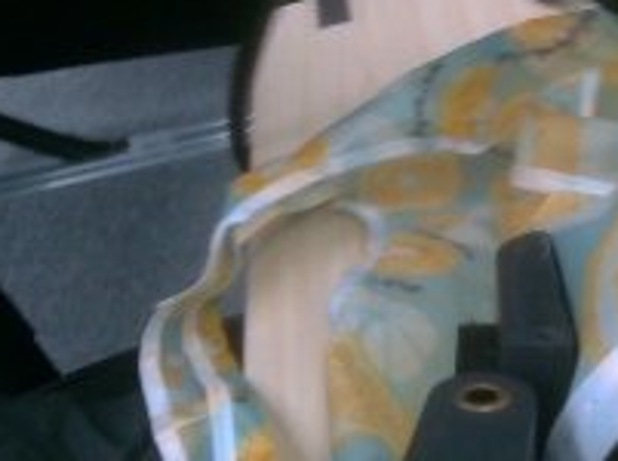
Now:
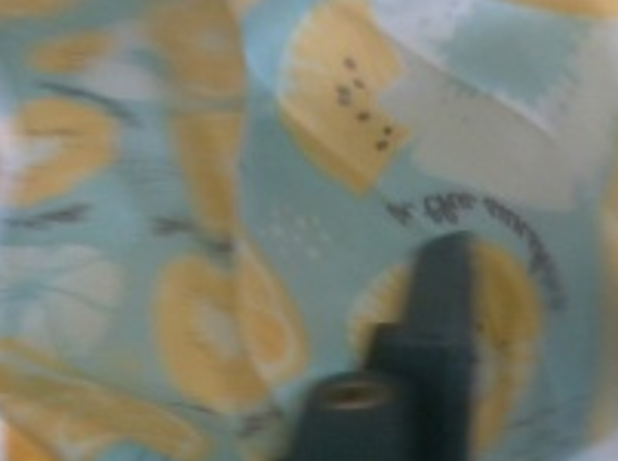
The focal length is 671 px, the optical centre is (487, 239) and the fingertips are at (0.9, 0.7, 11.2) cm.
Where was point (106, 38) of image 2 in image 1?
[466, 216]
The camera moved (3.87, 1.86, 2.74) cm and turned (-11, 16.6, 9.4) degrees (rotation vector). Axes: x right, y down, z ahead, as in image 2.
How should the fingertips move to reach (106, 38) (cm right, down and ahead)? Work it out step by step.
In image 1: (466, 216)
Lens distortion: small
Without the rotation = (466, 216) rotated by (11, -16.6, -9.4) degrees = (246, 100)
Shift in x = 246 − 106 = 140 px
Pixels from centre = 246 − 487 = -241 px
Depth = (focal length × move right − pixels from centre × move ahead) / shift = (671 × 3.87 − (-241) × 2.74) / 140 = (2596.77 − (-660.34)) / 140 = 3257.11 / 140 = 23.3 cm
Right of the camera ≈ -13.4 cm
Down from the camera ≈ -7.1 cm
From the fingertips = (right, down, depth) − fingertips = (-13.4, -7.1, 23.3) − (0.9, 0.7, 11.2) = (-14.3, -7.8, 12.1) cm
Is that point where the fingertips would close? no
